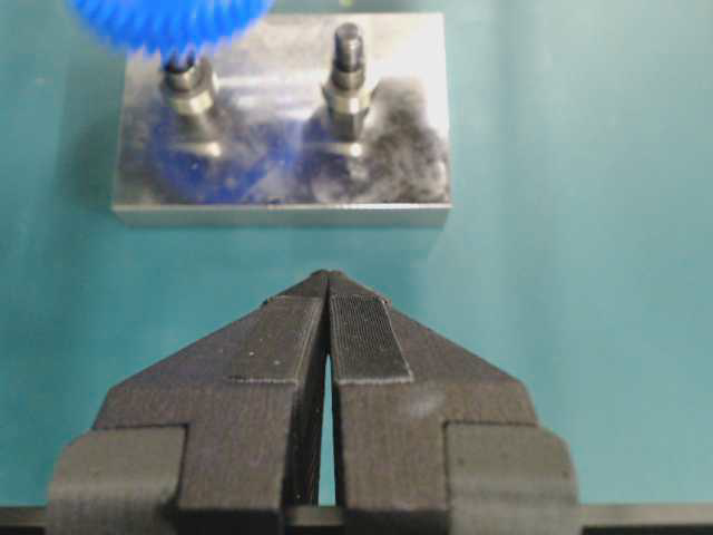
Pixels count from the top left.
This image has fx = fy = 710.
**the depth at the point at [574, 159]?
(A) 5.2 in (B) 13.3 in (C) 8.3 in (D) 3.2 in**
(B)

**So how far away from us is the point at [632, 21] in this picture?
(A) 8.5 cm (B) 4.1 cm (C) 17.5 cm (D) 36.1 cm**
(D)

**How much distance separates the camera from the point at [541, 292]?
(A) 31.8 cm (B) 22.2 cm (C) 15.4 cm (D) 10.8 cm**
(A)

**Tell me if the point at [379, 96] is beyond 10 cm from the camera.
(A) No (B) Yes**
(B)

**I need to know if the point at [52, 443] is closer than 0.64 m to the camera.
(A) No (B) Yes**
(B)

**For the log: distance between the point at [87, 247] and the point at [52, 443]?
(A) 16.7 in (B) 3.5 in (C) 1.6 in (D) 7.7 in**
(B)

